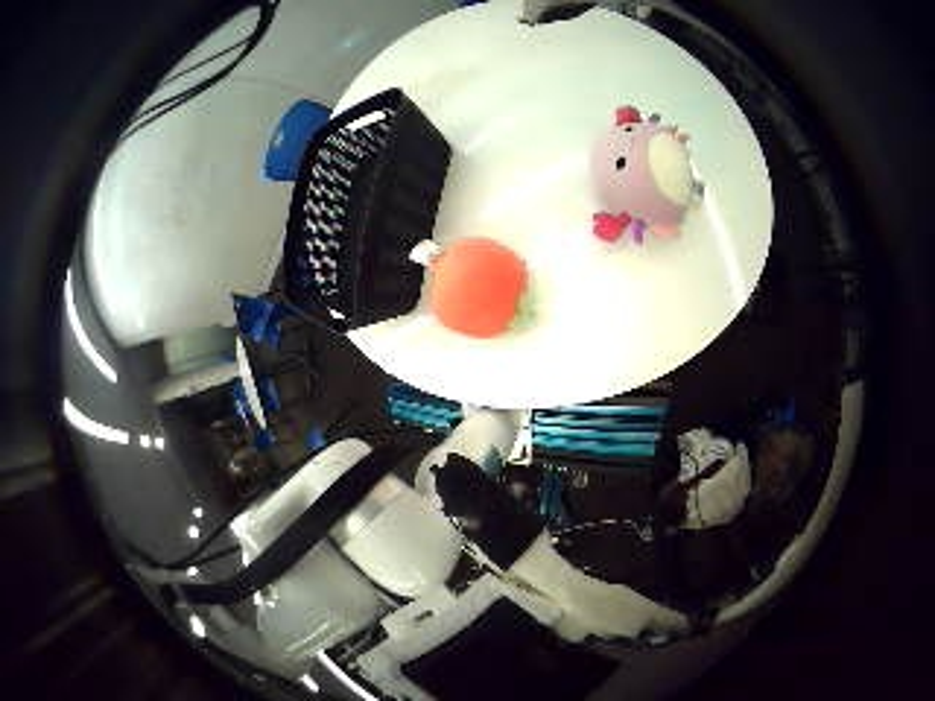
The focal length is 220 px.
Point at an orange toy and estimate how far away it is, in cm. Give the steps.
Position in the image: (477, 287)
Edge pixels: (479, 240), (479, 337)
Size in pixels = 337 - 240 = 97 px
Actual size ≈ 10.6 cm
Distance from the camera = focal length * actual size / size in pixels = 220 * 10.6 / 97 = 24.0 cm
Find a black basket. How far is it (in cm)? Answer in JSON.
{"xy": [366, 220], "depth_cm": 21.7}
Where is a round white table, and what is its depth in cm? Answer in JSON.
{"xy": [585, 351], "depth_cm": 26.4}
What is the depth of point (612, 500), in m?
0.94
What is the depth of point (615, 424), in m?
0.32
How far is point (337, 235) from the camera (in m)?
0.44
